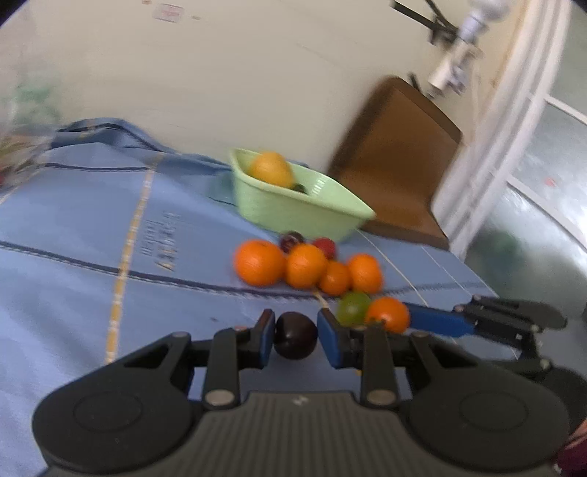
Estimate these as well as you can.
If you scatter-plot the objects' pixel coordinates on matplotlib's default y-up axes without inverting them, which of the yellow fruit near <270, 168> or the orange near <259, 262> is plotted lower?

the yellow fruit

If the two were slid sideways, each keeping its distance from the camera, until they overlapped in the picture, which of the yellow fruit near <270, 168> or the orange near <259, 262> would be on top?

the orange

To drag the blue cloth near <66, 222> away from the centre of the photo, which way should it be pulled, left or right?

left

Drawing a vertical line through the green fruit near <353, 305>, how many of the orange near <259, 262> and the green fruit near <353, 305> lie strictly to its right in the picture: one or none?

none

